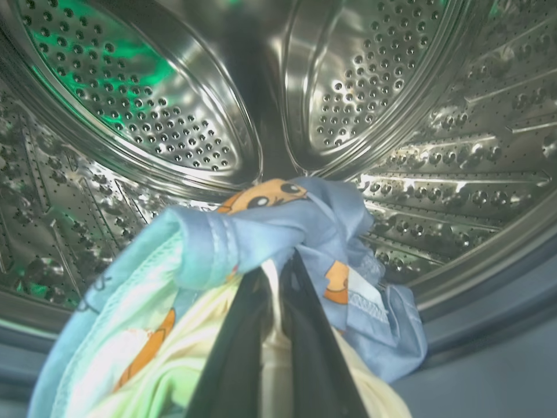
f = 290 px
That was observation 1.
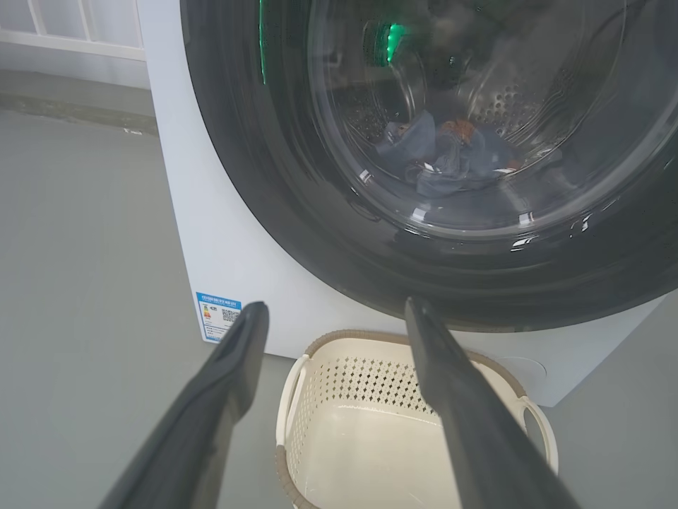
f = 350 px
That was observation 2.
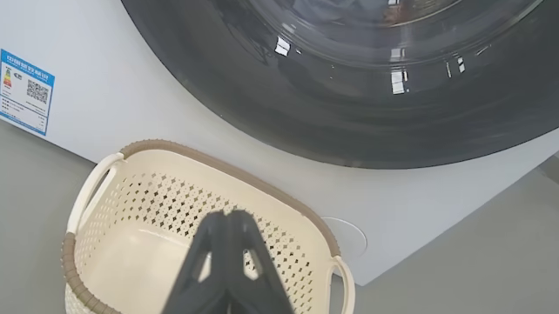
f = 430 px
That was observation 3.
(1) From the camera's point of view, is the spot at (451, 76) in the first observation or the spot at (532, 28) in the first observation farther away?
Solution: The spot at (451, 76) in the first observation
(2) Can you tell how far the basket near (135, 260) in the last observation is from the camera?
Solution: 50.3 cm
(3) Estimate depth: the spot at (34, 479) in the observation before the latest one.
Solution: 38.6 cm
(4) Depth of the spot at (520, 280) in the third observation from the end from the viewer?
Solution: 12.8 cm
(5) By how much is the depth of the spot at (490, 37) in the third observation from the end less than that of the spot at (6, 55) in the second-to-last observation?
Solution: 77.1 cm
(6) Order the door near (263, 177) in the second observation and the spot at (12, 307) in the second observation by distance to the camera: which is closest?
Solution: The door near (263, 177) in the second observation
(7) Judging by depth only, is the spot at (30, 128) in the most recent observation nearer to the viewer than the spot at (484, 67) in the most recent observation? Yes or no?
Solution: No
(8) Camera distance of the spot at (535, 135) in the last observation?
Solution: 38.6 cm
